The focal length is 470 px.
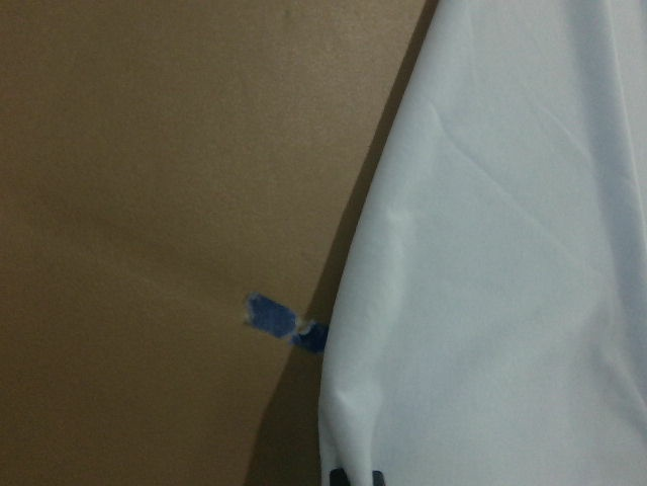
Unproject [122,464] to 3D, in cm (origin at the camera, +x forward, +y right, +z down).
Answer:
(12.3, -5.3, 5.7)

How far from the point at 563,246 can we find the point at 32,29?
0.785ft

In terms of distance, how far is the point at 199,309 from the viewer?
13.5 cm

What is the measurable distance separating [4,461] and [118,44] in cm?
10.6

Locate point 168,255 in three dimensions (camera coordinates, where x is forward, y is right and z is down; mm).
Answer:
(130, -43, 3)

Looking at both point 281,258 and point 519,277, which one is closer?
point 281,258

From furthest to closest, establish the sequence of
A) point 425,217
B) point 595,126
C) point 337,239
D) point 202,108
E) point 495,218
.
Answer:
point 595,126
point 495,218
point 425,217
point 337,239
point 202,108

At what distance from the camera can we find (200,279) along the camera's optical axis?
5.33 inches

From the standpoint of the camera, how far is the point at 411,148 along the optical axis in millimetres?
180

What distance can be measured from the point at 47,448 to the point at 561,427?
22.9 cm

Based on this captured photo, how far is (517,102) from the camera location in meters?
0.223

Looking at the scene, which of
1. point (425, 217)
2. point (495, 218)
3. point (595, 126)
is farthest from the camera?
point (595, 126)

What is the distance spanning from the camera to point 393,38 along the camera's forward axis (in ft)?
0.589

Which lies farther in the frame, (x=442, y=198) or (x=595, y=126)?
(x=595, y=126)

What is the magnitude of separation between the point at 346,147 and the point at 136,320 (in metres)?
0.089

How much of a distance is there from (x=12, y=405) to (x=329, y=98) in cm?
12.7

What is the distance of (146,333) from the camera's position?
12.7 cm

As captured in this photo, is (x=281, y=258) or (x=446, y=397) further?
(x=446, y=397)

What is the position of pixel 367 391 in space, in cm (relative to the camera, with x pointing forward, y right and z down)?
(16.4, 1.5, 5.1)

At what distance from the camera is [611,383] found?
0.880ft

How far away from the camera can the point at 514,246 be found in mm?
218

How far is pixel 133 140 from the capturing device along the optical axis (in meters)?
0.126
